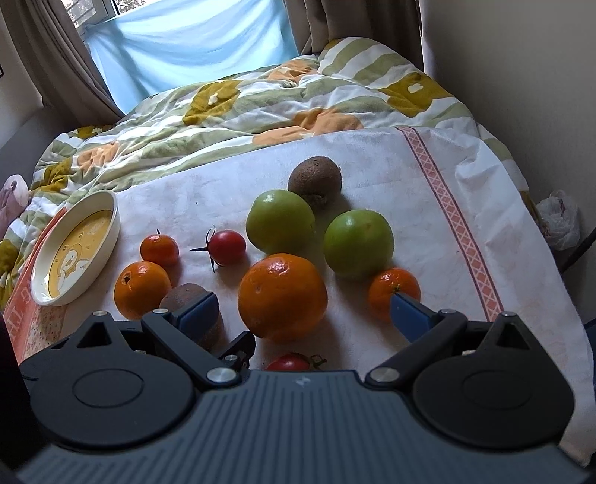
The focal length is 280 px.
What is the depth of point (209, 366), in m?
0.061
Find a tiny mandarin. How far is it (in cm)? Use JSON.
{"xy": [392, 281], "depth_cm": 17.4}
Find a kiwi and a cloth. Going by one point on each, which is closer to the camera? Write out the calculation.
Kiwi: at (315, 178), depth ≈ 24.1 cm
Cloth: at (164, 44), depth ≈ 114.5 cm
Comparison: 24.1 < 114.5
Closer to the camera: kiwi
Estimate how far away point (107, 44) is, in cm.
104.4
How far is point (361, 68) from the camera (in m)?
0.867
